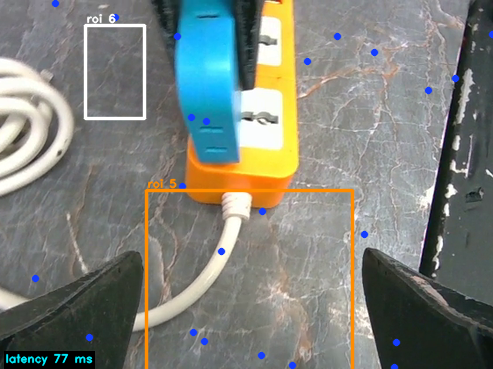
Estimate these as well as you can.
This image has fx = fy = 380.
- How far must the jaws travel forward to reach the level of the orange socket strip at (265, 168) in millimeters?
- 37 mm along the approach axis.
